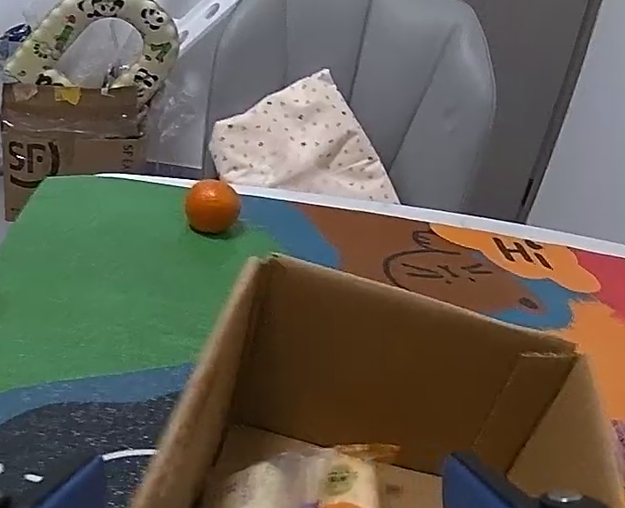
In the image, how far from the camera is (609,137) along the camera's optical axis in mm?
1789

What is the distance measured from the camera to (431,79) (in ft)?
3.549

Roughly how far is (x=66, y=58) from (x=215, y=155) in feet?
2.571

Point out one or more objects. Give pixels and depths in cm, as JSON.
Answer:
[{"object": "cardboard box", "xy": [549, 412], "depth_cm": 28.6}]

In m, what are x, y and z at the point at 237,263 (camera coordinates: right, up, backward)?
(-0.054, -0.007, -0.474)

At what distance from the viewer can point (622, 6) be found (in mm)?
1747

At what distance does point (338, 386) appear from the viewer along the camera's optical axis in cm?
30.6

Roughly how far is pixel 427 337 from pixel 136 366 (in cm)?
16.6

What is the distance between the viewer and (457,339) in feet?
0.937

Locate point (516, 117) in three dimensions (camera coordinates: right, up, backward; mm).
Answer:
(673, 456, -2085)

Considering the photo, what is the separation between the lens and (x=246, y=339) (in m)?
0.290

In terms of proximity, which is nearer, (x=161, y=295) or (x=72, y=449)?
(x=72, y=449)

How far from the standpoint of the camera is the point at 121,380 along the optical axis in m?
0.344

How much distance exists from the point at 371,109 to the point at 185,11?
0.927 m

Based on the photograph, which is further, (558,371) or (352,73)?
(352,73)

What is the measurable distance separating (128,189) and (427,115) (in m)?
0.675

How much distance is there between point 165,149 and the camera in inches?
70.65

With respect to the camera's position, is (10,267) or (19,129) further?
(19,129)
